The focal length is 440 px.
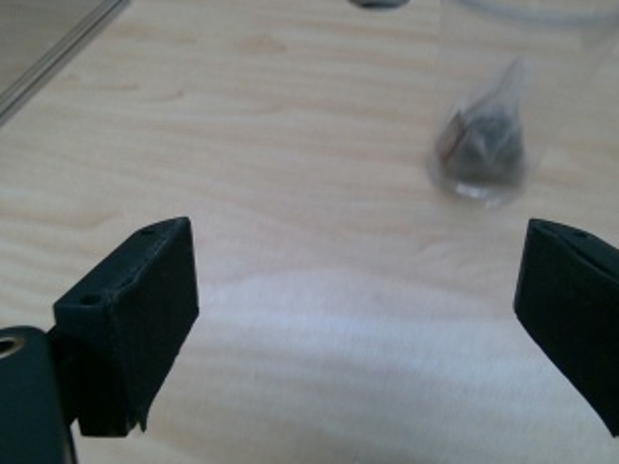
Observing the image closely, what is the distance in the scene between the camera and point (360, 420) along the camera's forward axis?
15.1 cm

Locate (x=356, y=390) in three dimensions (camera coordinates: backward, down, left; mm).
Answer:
(-157, 57, -17)

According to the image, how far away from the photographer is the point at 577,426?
0.474 ft

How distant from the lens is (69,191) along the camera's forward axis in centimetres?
22.8

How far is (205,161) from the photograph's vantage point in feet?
0.769

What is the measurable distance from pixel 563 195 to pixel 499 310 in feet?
0.243

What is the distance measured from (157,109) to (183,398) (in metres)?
0.177

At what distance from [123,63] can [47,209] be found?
130 mm

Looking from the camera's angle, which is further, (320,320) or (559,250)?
(320,320)

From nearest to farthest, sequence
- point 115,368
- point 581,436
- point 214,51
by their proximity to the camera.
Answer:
point 115,368 → point 581,436 → point 214,51

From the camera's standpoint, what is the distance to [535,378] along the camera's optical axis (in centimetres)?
15.5

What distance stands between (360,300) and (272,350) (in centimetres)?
4.1

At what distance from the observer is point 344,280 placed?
0.607 ft

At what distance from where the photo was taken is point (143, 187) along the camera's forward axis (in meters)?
0.226

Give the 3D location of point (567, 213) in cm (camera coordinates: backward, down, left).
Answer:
(-19.8, -0.8, -11.9)

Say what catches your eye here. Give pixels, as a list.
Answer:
- clear cup (511,99)

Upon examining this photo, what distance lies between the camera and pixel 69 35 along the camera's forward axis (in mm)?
314
